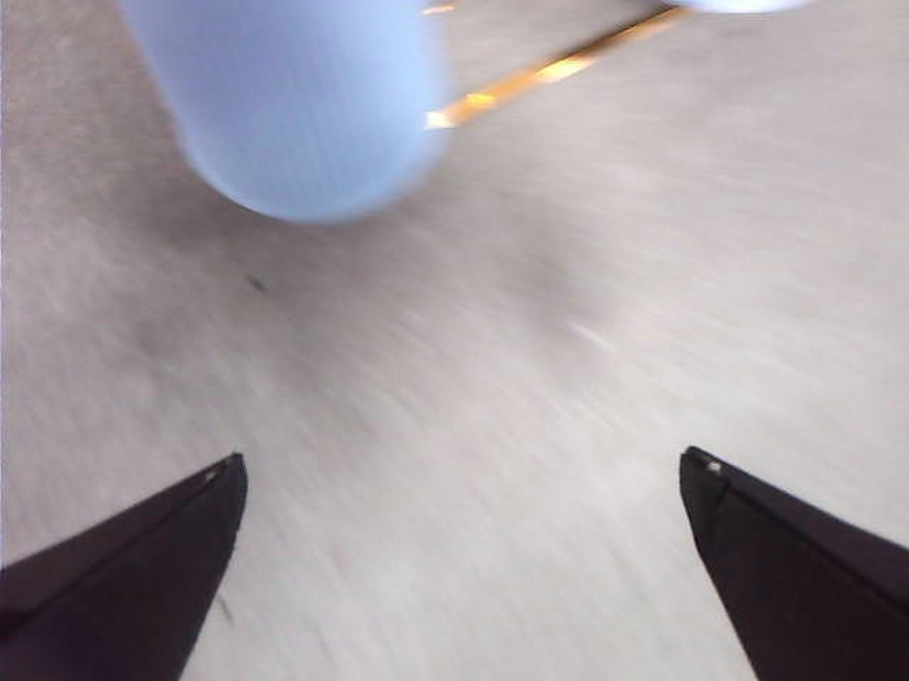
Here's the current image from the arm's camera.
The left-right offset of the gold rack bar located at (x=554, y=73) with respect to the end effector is 3.7 centimeters right.
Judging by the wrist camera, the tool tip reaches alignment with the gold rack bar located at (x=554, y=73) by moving up.
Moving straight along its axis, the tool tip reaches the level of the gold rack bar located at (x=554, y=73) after 17.8 centimeters.
